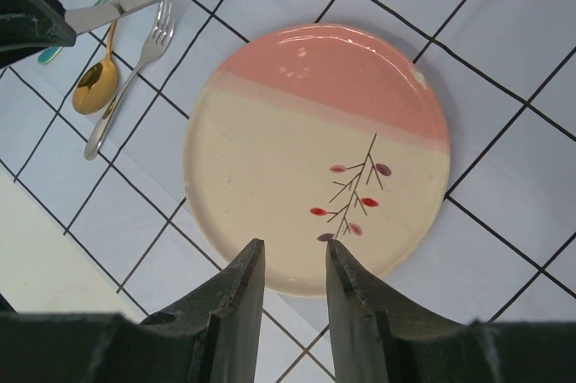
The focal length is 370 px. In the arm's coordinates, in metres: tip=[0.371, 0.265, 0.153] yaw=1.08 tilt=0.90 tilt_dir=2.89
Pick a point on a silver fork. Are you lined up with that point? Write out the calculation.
Silver fork: pixel (157, 42)
Going straight down, the gripper lands at: (346, 221)
Error right in the picture ≈ -0.172 m
Error up in the picture ≈ 0.156 m
Picture right, in the arm's axes = (cos(yaw), sin(yaw)) = (cos(1.08), sin(1.08)) = (0.471, 0.882)
Picture up, in the arm's axes = (-sin(yaw), cos(yaw)) = (-0.882, 0.471)
Move = error right × picture right + error up × picture up = -0.172 × (0.471, 0.882) + 0.156 × (-0.882, 0.471) = (-0.219, -0.078) m
New position = tip + move = (0.371, 0.265) + (-0.219, -0.078) = (0.152, 0.187) m
Length of the move = √((-0.219)² + (-0.078)²) = 0.232 m
Lined up (within 0.02 m)? 0.232 ≥ 0.02, so no
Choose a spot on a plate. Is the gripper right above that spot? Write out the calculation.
Plate: pixel (318, 146)
Going straight down, the gripper lands at: (346, 221)
Error right in the picture ≈ -0.023 m
Error up in the picture ≈ 0.057 m
Picture right, in the arm's axes = (cos(yaw), sin(yaw)) = (cos(1.08), sin(1.08)) = (0.471, 0.882)
Picture up, in the arm's axes = (-sin(yaw), cos(yaw)) = (-0.882, 0.471)
Move = error right × picture right + error up × picture up = -0.023 × (0.471, 0.882) + 0.057 × (-0.882, 0.471) = (-0.061, 0.007) m
New position = tip + move = (0.371, 0.265) + (-0.061, 0.007) = (0.310, 0.272) m
Length of the move = √((-0.061)² + 0.007²) = 0.061 m
Lined up (within 0.02 m)? 0.061 ≥ 0.02, so no
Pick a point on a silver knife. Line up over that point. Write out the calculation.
Silver knife: pixel (87, 19)
Going straight down, the gripper lands at: (346, 221)
Error right in the picture ≈ -0.179 m
Error up in the picture ≈ 0.147 m
Picture right, in the arm's axes = (cos(yaw), sin(yaw)) = (cos(1.08), sin(1.08)) = (0.471, 0.882)
Picture up, in the arm's axes = (-sin(yaw), cos(yaw)) = (-0.882, 0.471)
Move = error right × picture right + error up × picture up = -0.179 × (0.471, 0.882) + 0.147 × (-0.882, 0.471) = (-0.214, -0.089) m
New position = tip + move = (0.371, 0.265) + (-0.214, -0.089) = (0.157, 0.176) m
Length of the move = √((-0.214)² + (-0.089)²) = 0.232 m
Already lined up (within 0.02 m)? 0.232 ≥ 0.02, so no
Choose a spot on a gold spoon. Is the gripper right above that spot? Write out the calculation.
Gold spoon: pixel (96, 85)
Going straight down, the gripper lands at: (346, 221)
Error right in the picture ≈ -0.224 m
Error up in the picture ≈ 0.117 m
Picture right, in the arm's axes = (cos(yaw), sin(yaw)) = (cos(1.08), sin(1.08)) = (0.471, 0.882)
Picture up, in the arm's axes = (-sin(yaw), cos(yaw)) = (-0.882, 0.471)
Move = error right × picture right + error up × picture up = -0.224 × (0.471, 0.882) + 0.117 × (-0.882, 0.471) = (-0.209, -0.142) m
New position = tip + move = (0.371, 0.265) + (-0.209, -0.142) = (0.162, 0.123) m
Length of the move = √((-0.209)² + (-0.142)²) = 0.253 m
Lined up (within 0.02 m)? 0.253 ≥ 0.02, so no
